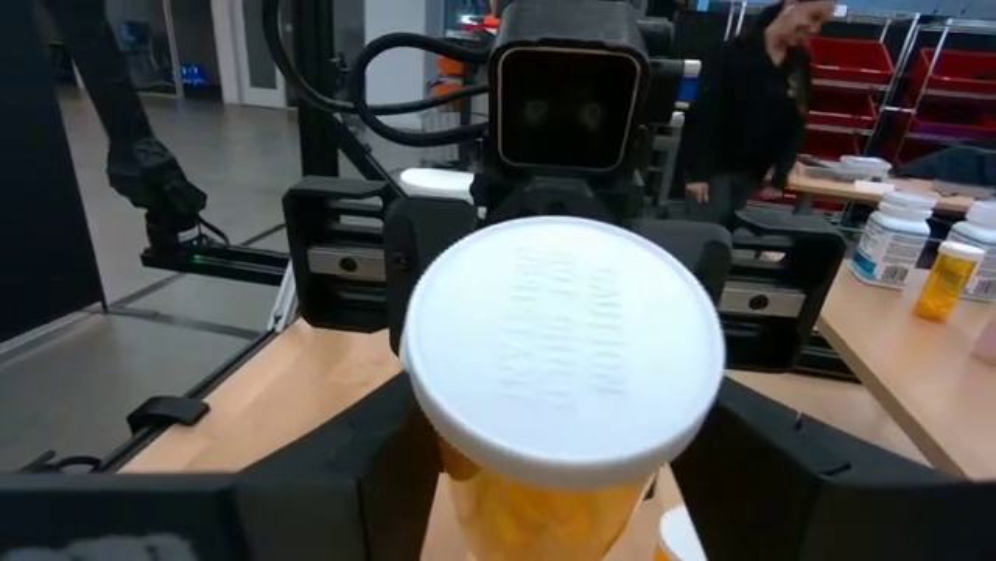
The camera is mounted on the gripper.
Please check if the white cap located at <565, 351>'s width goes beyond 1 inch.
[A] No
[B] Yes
B
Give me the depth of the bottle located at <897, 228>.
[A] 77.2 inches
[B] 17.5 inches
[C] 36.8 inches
B
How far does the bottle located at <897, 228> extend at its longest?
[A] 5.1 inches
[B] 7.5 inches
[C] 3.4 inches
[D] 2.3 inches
C
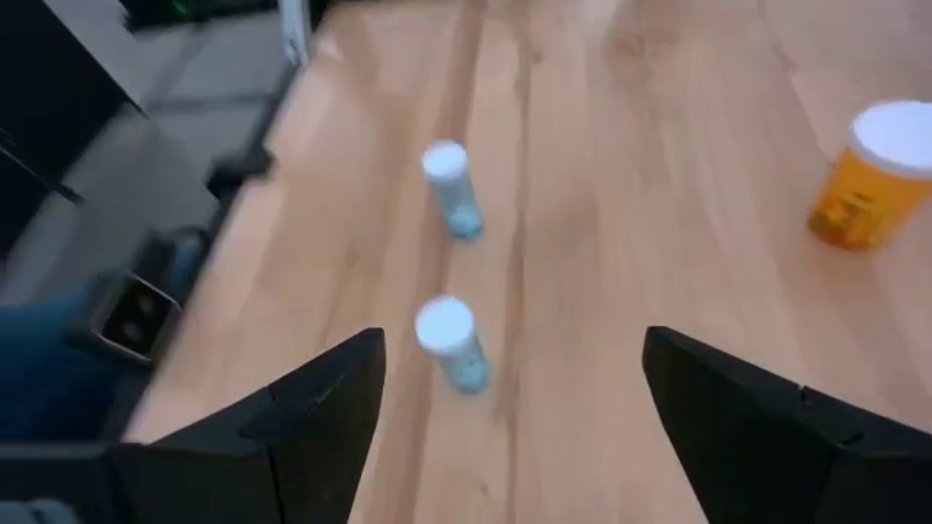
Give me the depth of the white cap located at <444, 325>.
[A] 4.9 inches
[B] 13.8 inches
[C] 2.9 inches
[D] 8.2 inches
D
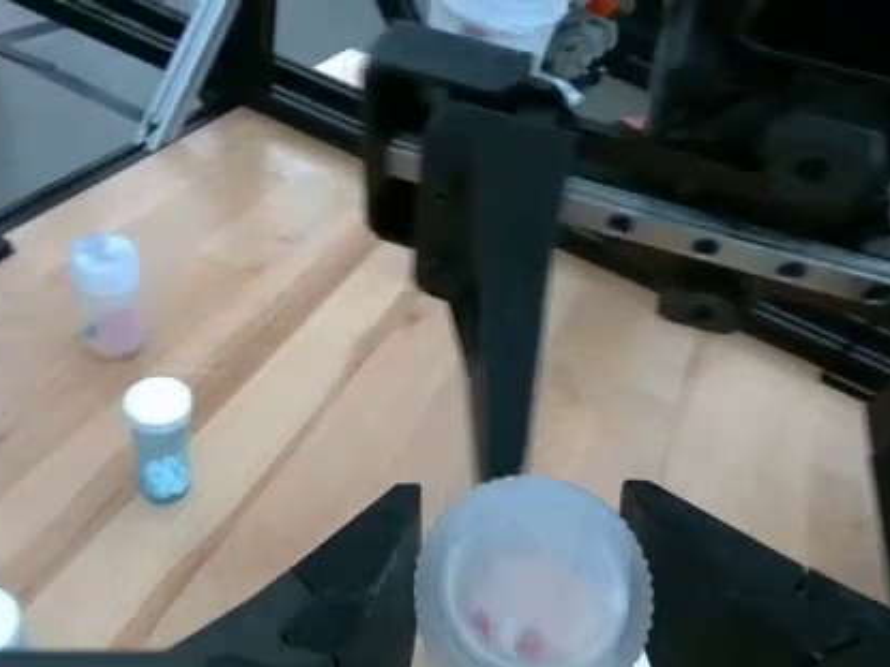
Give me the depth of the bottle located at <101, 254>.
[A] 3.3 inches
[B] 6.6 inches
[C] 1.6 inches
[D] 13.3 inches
D
